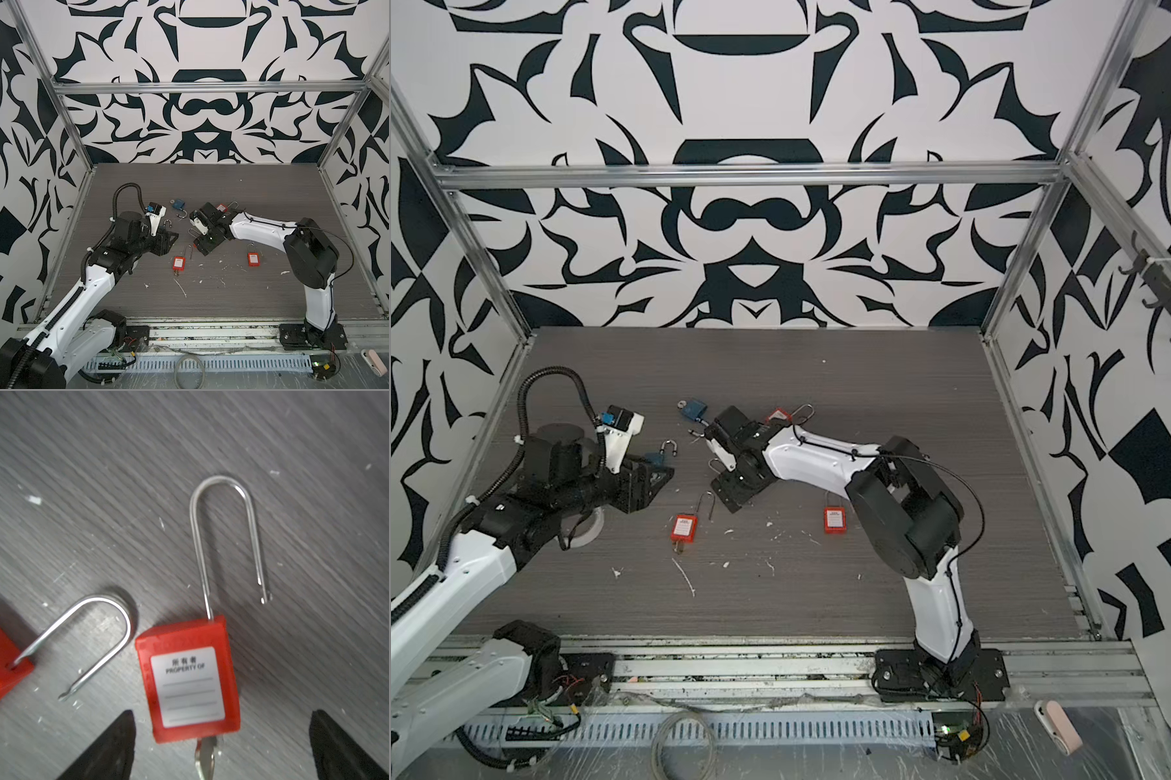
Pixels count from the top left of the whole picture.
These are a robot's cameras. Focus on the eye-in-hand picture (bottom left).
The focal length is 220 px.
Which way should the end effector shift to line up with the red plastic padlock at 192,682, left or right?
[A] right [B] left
[B] left

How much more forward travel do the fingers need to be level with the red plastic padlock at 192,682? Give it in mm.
8 millimetres

